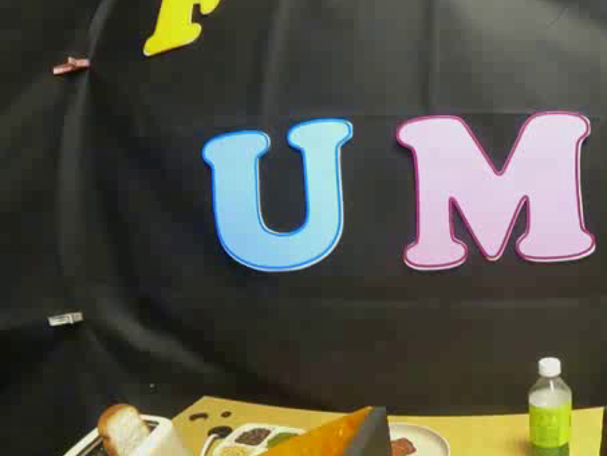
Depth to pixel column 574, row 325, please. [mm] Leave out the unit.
678
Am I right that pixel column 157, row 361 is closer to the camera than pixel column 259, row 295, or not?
No
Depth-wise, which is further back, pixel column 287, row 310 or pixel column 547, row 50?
pixel column 287, row 310
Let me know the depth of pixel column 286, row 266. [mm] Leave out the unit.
879
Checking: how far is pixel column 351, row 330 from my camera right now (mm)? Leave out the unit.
840
